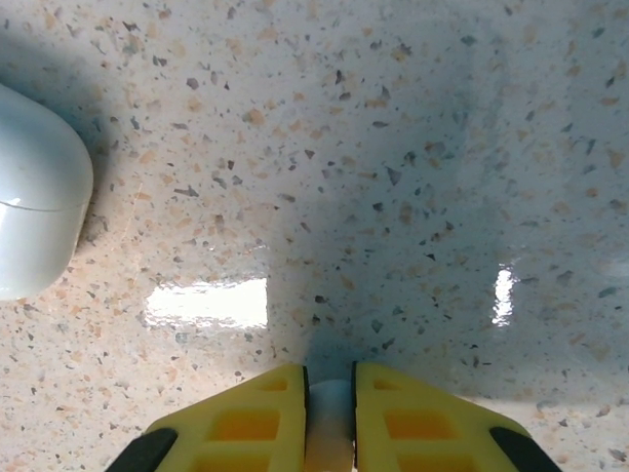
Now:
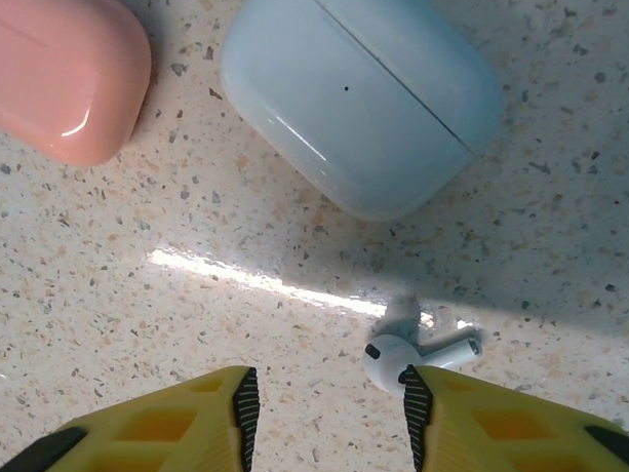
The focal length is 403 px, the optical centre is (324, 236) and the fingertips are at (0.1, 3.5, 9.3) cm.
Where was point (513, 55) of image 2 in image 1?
[103, 85]
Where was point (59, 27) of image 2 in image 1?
out of view
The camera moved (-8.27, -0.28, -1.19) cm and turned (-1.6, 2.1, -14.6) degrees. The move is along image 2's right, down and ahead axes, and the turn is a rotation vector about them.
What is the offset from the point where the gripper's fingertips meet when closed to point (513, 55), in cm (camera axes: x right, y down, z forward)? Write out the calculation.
In image 1: (103, 85)
Lens distortion: small
Corrected for the turn = (103, 85) rotated by (1.6, -2.1, 14.6) degrees = (129, 14)
Parallax in x = 129 − 513 = -384 px
Pixels from centre = 129 − 324 = -195 px
Depth = (focal length × move right − pixels from centre × move ahead) / parallax = (403 × (-8.27) − (-195) × (-1.19)) / (-384) = (-3332.81 − 232.05) / (-384) = -3564.86 / (-384) = 9.3 cm
Right of the camera = (x − centre x) × depth / focal length = (513 − 324) × 9.3 / 403 = 4.4 cm
Down from the camera = (y − centre y) × depth / focal length = (55 − 236) × 9.3 / 403 = -4.2 cm
Offset = (right, down, depth) − fingertips = (4.4, -4.2, 9.3) − (0.1, 3.5, 9.3) = (4.3, -7.7, 0.0) cm
Between the fingers? no
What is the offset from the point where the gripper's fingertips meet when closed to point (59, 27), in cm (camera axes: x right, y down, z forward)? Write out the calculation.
In image 1: out of view, so can't triangulate
Estimated depth ≈ 8.8 cm
Right of the camera = (x − centre x) × depth / focal length = (59 − 324) × 8.8 / 403 = -5.8 cm
Down from the camera = (y − centre y) × depth / focal length = (27 − 236) × 8.8 / 403 = -4.6 cm
Offset = (right, down, depth) − fingertips = (-5.8, -4.6, 8.8) − (0.1, 3.5, 9.3) = (-5.9, -8.1, -0.5) cm
Between the fingers? no
